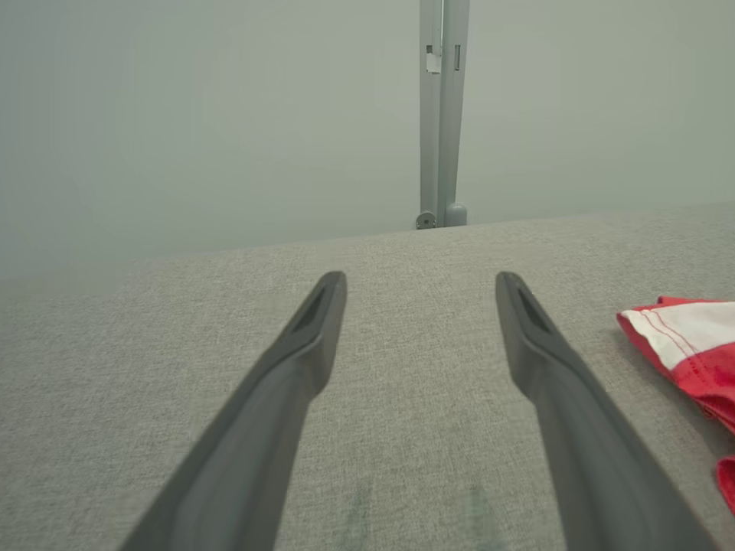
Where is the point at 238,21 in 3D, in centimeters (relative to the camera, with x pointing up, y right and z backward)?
(32.8, -16.6, -48.5)

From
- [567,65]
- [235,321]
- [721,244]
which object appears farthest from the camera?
[567,65]

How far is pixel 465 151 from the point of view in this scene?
0.621 meters

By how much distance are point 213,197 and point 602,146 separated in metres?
0.676

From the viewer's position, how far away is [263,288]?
29.3 cm

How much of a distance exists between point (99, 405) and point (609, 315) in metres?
0.305

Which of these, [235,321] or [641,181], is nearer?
[235,321]

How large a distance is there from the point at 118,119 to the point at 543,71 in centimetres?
63.0

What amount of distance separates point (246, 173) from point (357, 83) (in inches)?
8.65

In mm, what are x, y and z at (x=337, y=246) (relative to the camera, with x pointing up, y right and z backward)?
(27, -27, -346)

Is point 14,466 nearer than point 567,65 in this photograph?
Yes

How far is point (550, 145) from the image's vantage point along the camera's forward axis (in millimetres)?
620

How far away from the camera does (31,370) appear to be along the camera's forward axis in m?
0.242

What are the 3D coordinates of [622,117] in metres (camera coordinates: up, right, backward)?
(0.279, 0.448, -0.598)

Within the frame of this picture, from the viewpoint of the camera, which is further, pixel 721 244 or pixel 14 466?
pixel 721 244

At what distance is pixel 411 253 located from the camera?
321mm

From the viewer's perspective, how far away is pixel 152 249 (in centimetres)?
66.0

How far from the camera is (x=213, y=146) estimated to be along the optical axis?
57.4 centimetres

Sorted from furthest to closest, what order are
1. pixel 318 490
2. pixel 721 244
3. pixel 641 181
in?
pixel 641 181 → pixel 721 244 → pixel 318 490

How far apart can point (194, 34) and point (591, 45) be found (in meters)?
0.575

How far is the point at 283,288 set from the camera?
0.946 feet

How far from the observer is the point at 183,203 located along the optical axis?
0.620m

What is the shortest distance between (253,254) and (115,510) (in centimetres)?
21.3
